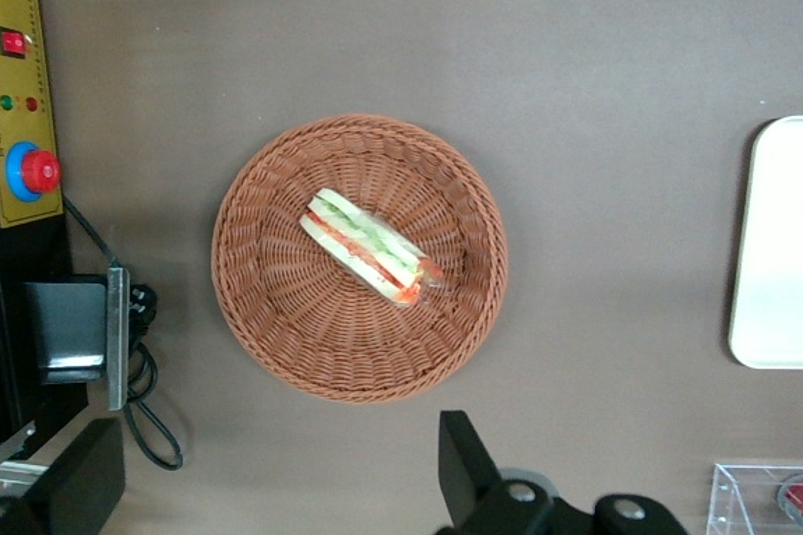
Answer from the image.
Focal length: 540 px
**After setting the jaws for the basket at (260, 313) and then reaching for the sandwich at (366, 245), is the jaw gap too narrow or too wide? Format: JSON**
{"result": "too wide"}

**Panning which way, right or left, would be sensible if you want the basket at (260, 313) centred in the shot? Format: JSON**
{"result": "left"}

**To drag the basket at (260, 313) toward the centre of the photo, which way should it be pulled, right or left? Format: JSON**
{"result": "right"}

